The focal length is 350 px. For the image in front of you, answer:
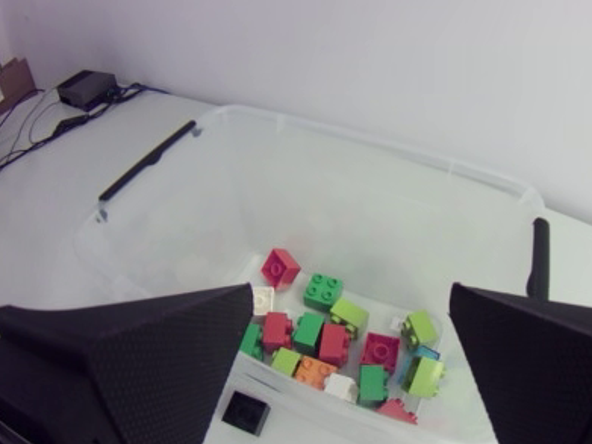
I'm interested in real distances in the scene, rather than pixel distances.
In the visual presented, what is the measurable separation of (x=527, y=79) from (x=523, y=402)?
0.423m

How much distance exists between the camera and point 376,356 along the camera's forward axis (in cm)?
28.0

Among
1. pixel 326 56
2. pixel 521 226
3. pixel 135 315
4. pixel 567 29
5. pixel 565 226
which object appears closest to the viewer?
pixel 135 315

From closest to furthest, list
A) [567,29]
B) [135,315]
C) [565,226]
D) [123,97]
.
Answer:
1. [135,315]
2. [567,29]
3. [565,226]
4. [123,97]

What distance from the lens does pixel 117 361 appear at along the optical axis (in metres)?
0.050

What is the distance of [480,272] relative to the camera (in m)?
0.243

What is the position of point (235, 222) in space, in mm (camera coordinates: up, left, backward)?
(0, 64, -357)

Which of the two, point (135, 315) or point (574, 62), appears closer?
point (135, 315)

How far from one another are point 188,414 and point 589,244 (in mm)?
517

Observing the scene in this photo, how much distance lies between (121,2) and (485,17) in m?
0.797

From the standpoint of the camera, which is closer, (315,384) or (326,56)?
(315,384)

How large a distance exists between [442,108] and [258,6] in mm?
336

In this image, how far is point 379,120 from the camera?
1.667 ft

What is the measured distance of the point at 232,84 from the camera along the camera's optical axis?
0.630 meters

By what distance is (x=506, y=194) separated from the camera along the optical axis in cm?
20.6

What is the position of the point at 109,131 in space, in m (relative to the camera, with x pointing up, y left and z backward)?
(0.189, 0.420, -0.665)

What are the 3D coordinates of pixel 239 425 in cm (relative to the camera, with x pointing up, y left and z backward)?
(-17.1, 5.4, -25.5)

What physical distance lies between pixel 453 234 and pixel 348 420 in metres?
0.178

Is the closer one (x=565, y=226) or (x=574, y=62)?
(x=574, y=62)

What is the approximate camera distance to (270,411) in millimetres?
280

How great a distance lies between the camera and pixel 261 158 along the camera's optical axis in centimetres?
30.5

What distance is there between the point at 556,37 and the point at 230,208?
0.421 metres

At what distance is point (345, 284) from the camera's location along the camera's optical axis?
350 millimetres
